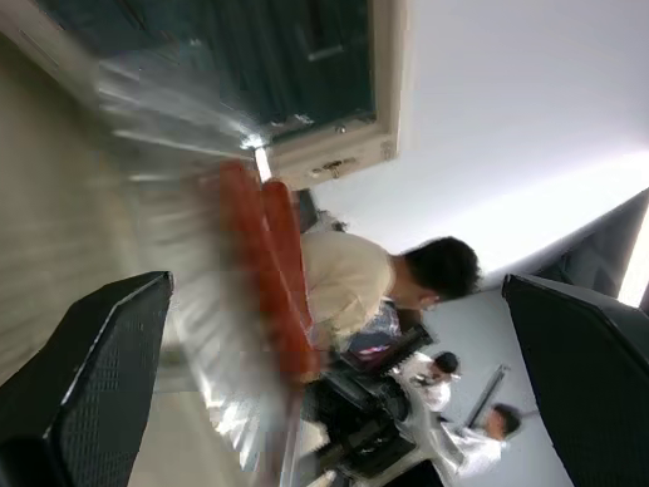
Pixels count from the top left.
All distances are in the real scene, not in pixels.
how far apart the spot at (x=55, y=383) and the spot at (x=375, y=465)
A rough figure will do. Spell it out.

ten inches

Need depth of the spot at (x=117, y=358) from the camera. A rough figure will do. Spell it out.

three inches

How far from the camera would you say the spot at (x=278, y=84) is? A rough figure will do. Spell it out.

fifteen inches

So how far away from us is the spot at (x=605, y=300) in this picture? A rough figure will do. Spell it out.

three inches

Estimate the distance from the camera to the spot at (x=375, y=465). A rough figure will do. Spell it out.

eleven inches

nearer the camera? the spot at (x=55, y=383) or the spot at (x=32, y=80)

the spot at (x=55, y=383)

